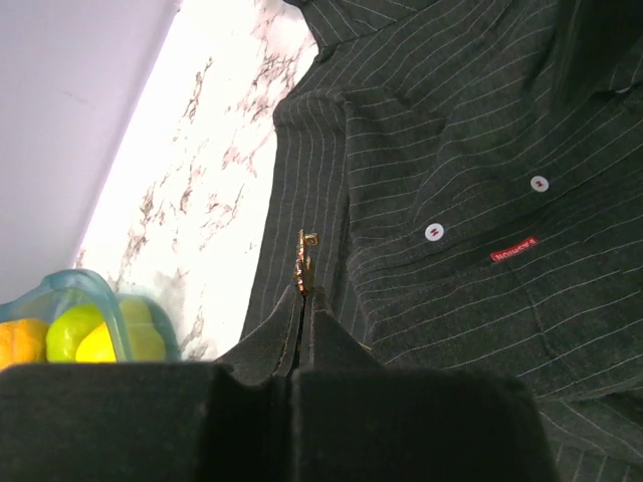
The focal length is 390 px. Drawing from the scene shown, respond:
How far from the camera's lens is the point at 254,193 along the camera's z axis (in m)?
0.37

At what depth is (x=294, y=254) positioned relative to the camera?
0.34 m

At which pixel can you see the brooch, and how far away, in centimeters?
(304,263), 14.9 centimeters

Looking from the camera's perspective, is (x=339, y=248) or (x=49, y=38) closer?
(x=339, y=248)

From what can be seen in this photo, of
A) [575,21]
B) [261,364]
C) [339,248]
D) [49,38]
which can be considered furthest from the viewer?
[49,38]

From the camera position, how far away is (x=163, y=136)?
0.43 meters

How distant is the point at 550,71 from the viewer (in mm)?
258

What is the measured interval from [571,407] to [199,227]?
33.9 centimetres

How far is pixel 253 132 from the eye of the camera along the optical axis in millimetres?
374

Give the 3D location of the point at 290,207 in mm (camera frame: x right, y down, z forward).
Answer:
(-29, -34, 349)

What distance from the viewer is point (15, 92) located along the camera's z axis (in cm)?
36.0

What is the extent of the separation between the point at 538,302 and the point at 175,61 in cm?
42.3

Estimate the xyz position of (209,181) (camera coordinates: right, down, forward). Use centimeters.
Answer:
(-11.5, -6.5, 39.5)

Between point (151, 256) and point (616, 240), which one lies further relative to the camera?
point (151, 256)

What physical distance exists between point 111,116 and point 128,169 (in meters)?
0.06

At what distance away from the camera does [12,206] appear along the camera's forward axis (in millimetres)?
406

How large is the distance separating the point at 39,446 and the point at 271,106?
1.202ft

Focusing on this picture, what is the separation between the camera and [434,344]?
175 millimetres
